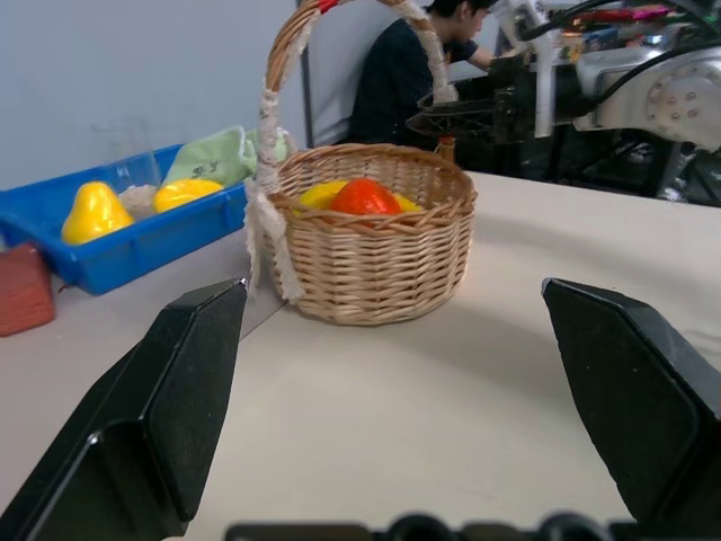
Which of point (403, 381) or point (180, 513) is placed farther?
point (403, 381)

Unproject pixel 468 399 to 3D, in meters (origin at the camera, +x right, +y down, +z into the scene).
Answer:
(0.074, 0.087, 0.301)

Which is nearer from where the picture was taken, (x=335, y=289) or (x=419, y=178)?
(x=335, y=289)

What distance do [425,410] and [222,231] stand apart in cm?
35.8

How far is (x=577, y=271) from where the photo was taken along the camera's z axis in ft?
1.440

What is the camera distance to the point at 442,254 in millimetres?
357

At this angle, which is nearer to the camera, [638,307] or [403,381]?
[638,307]

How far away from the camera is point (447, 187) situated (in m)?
0.430

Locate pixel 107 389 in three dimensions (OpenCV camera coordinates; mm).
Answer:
(-35, 16, 62)

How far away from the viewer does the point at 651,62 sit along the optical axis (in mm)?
295

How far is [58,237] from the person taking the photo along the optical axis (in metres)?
0.550

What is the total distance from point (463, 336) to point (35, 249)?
1.457ft

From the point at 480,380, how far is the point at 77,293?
0.402 metres

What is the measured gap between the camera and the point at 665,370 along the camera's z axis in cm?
6.3

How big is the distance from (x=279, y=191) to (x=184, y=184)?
0.235 m

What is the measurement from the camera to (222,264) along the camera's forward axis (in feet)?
1.608

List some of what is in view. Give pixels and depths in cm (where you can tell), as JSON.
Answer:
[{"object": "basket", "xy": [372, 253], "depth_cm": 33.3}, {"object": "person", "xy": [406, 68]}]

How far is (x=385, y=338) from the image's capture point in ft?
1.182
